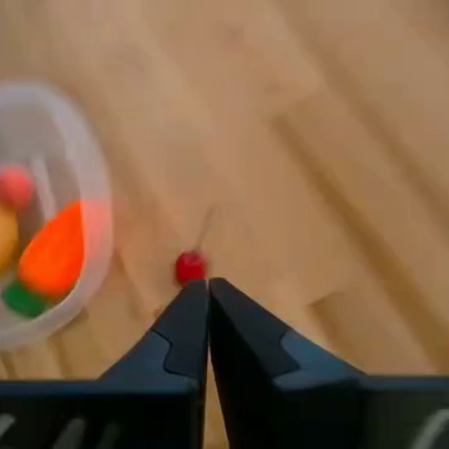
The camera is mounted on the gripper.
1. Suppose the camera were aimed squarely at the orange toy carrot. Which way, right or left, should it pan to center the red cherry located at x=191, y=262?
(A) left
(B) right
(B)
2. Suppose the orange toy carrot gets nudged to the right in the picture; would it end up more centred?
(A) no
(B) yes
(B)
